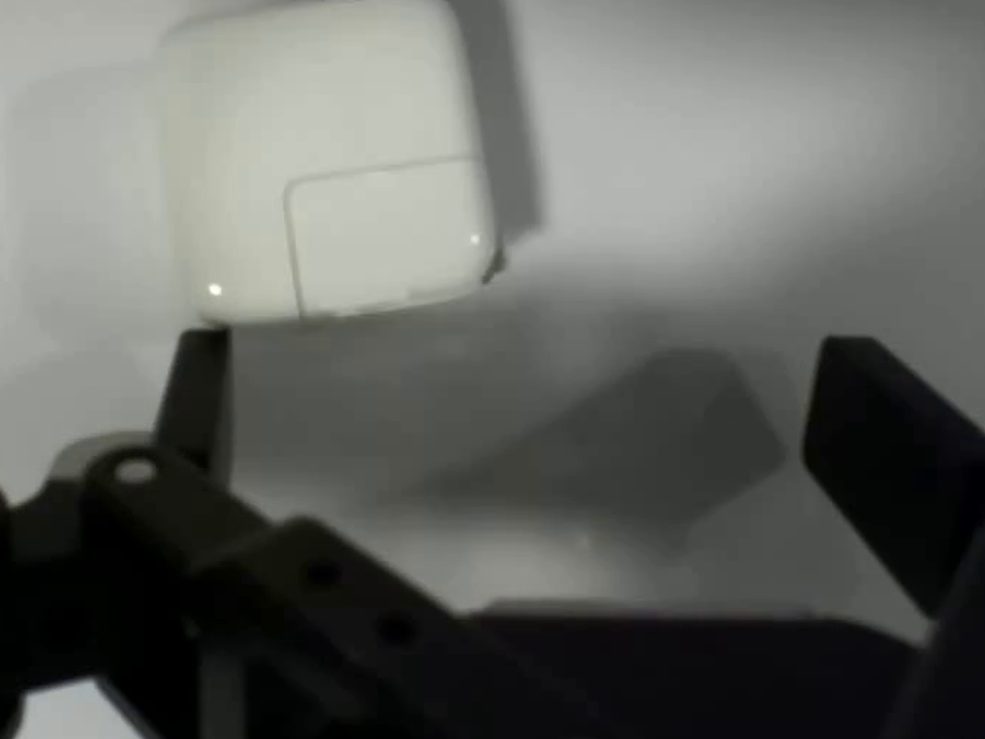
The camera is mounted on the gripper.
Q1. Check whether the width of the white charger block is under 70 mm.
A1. yes

Q2. How far does the camera sit from the white charger block, in millimetres?
A2. 149 mm

